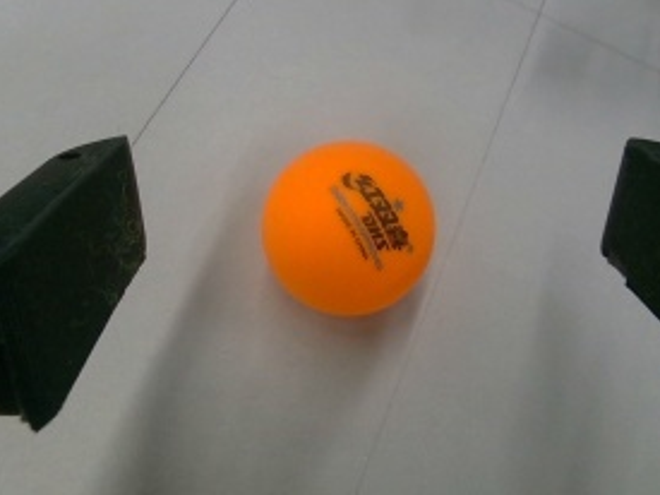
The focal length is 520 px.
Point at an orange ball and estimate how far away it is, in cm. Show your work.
Position in the image: (349, 227)
Opposite edges: (262, 229), (433, 229)
Span in the image = 433 − 262 = 171 px
Physical span ≈ 3.7 cm
Distance = focal length × physical span / span in the image = 520 × 3.7 / 171 = 11.3 cm
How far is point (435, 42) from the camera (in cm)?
17.3
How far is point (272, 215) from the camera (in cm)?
11.4
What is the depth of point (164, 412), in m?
0.12
